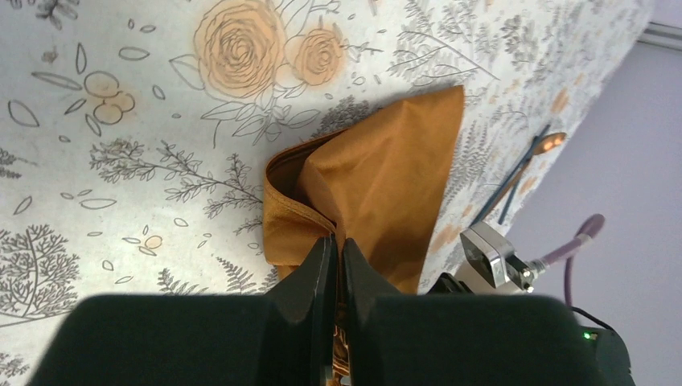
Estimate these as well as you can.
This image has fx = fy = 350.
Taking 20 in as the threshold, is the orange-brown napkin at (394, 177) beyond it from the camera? no
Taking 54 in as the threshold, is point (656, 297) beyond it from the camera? no
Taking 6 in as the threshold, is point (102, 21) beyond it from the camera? no
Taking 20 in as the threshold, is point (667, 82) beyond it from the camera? yes
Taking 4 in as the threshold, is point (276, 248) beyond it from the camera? yes
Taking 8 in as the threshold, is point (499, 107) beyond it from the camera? yes
